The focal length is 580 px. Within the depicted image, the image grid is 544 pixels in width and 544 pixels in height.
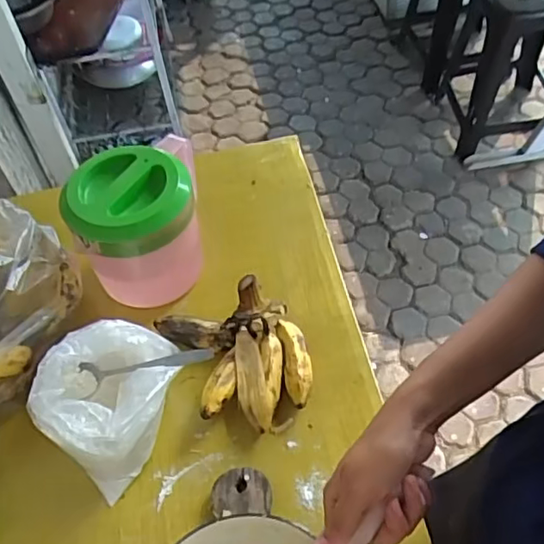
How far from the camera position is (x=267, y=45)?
2310 millimetres

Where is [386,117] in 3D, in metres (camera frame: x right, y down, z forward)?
(0.399, -0.536, 2.016)

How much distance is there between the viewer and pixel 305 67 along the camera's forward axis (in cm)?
222.6

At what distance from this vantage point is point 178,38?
238.3 centimetres

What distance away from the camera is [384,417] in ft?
1.298

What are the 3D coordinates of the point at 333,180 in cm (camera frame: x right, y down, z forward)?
(19.4, -29.0, 183.6)

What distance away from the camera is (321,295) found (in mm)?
689

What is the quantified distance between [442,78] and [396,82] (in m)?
0.164

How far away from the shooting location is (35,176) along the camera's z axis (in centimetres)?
122.3

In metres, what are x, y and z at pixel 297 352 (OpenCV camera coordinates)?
(0.027, 0.084, 0.608)

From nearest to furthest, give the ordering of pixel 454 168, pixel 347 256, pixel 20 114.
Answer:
pixel 20 114 < pixel 347 256 < pixel 454 168

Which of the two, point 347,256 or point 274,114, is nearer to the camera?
point 347,256

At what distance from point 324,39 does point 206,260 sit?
1889 mm

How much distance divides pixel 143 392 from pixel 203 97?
1.784m

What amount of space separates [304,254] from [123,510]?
0.355 meters

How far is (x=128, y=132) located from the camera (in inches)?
74.48

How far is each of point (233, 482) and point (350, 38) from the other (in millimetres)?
2135

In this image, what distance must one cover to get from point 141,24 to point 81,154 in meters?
0.448

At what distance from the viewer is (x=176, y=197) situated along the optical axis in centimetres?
61.9

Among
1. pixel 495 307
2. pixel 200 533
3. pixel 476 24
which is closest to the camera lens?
pixel 495 307

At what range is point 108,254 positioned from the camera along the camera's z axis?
605 millimetres

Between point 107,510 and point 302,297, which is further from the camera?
point 302,297

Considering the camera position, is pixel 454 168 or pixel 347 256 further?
pixel 454 168
